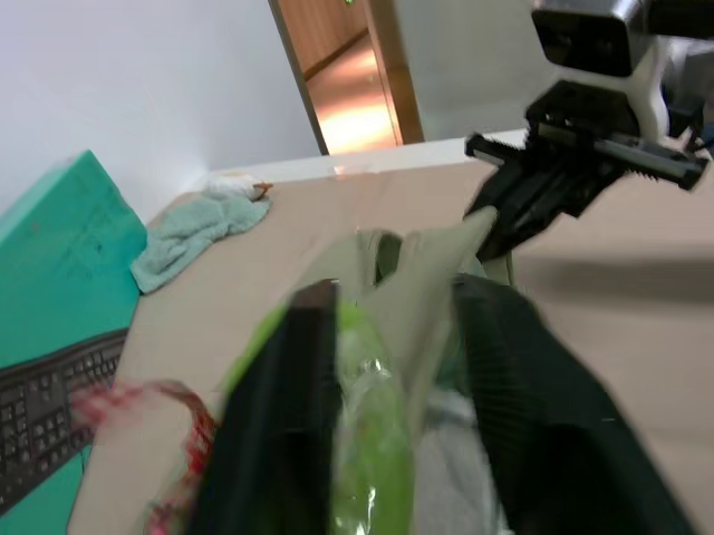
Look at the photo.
How much extra depth does point 561,84 have over point 199,504? In inches, please. No need to be exact. Tell me briefly.
Answer:
6 inches behind.
Kindly provide the distance between point 199,504 and point 276,47. In inches, please. No need to be exact. Tell me briefly.
Answer:
About 47 inches.
Give the depth of point 245,290 relative to the camera. In inches, please. No need to be exact. Tell me briefly.
Answer:
Somewhere near 19 inches.
is point 60,495 more distant from the lens than point 88,391
(Y/N)
Answer:
N
Estimate the camera's range to point 44,336. In inches, please. No need to be exact. Tell me briefly.
Answer:
14 inches from the camera.
What distance is point 276,47 from the camera at? In inches, please. No need to be exact. Tell me briefly.
Answer:
43 inches, roughly.
Can you estimate how far point 88,391 is from point 44,336? In inches, please. No need to be exact. Tell me briefly.
Answer:
Straight line: 2 inches.
